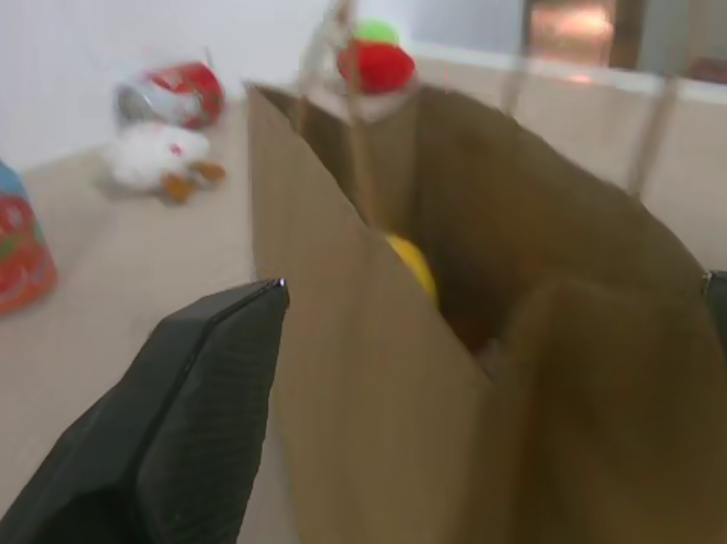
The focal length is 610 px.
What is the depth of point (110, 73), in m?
0.596
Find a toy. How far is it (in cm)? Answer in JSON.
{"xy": [156, 157], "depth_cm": 47.9}
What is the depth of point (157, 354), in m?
0.072
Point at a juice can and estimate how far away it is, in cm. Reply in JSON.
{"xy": [6, 268], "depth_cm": 34.1}
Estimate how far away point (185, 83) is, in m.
0.611
